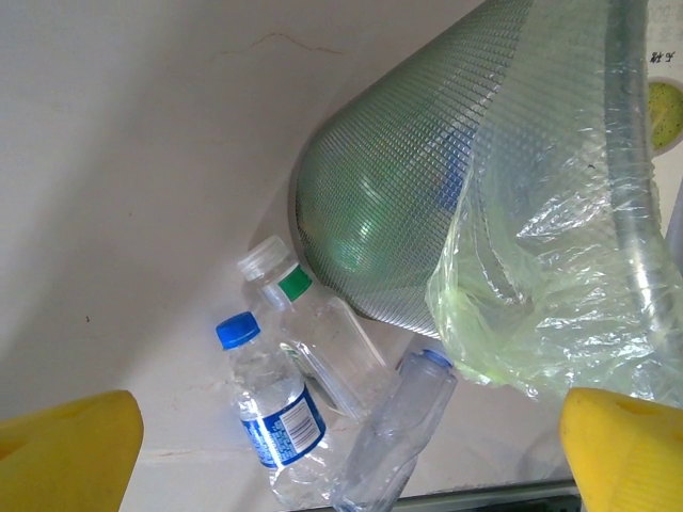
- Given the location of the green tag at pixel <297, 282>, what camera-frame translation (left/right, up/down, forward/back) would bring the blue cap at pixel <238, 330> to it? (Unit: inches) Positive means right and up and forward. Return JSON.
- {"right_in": 1.7, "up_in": 1.4, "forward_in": 0.7}
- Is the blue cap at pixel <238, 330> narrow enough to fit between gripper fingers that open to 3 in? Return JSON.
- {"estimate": true}
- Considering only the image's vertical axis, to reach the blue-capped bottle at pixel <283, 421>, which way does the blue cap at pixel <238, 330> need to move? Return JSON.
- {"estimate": "down"}
